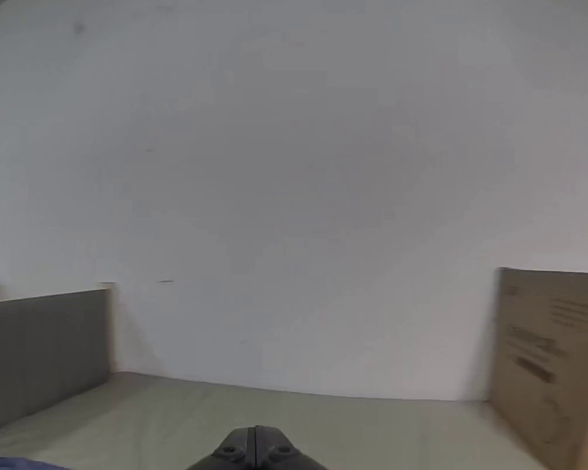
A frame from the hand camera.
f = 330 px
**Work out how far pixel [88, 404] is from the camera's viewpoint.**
The camera is 820 mm from pixel [88, 404].

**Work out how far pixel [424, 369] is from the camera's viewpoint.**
The camera is 1079 mm from pixel [424, 369].

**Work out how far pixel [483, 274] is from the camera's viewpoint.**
The camera is 1089 mm from pixel [483, 274].

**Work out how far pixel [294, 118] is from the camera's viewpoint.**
The camera is 1211 mm from pixel [294, 118].

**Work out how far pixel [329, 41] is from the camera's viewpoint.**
The camera is 1226 mm from pixel [329, 41].

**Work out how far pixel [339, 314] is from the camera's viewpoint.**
The camera is 1134 mm from pixel [339, 314].

